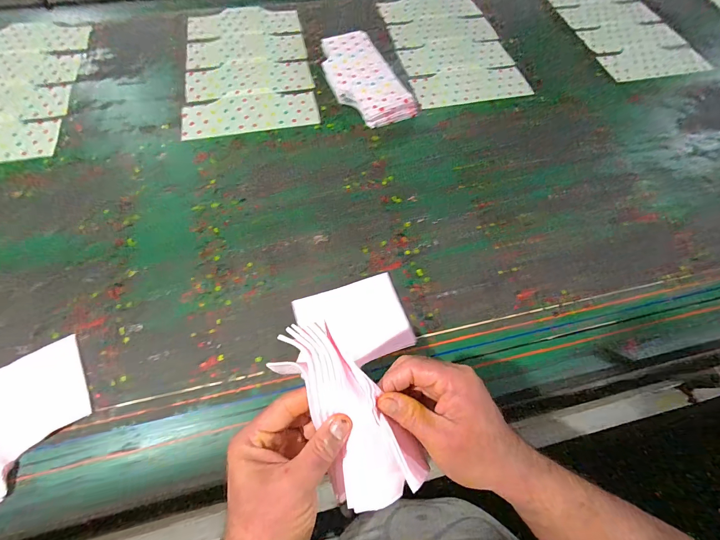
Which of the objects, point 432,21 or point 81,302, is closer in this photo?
point 81,302

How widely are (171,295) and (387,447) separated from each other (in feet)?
1.382

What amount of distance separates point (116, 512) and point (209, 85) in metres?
0.821

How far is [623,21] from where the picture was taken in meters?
1.000

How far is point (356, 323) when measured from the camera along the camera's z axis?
51.5 cm

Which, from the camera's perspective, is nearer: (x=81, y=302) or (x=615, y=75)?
(x=81, y=302)

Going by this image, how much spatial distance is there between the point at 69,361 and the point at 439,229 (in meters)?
0.610

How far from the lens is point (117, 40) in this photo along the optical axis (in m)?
0.843

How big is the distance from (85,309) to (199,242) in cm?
19.0

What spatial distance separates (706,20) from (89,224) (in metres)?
1.849

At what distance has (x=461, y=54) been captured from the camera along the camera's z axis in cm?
87.6

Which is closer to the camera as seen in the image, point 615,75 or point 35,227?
point 35,227

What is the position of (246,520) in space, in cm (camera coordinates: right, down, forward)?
(-7.9, 17.6, 22.7)

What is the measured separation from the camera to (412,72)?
837 millimetres

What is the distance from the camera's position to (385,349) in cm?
49.2

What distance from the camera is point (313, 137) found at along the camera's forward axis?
0.696m

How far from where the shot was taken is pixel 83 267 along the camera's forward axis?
0.531 meters

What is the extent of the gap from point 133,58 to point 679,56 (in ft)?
4.965

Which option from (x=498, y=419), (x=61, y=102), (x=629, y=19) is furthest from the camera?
(x=629, y=19)

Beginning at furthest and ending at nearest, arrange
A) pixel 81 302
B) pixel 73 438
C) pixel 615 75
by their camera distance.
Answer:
pixel 615 75, pixel 81 302, pixel 73 438

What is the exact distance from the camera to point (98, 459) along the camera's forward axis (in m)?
0.416

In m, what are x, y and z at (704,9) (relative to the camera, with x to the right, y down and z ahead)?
(1.147, -0.867, 1.081)

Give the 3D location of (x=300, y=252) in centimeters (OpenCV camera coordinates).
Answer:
(-10.3, -3.0, 56.6)
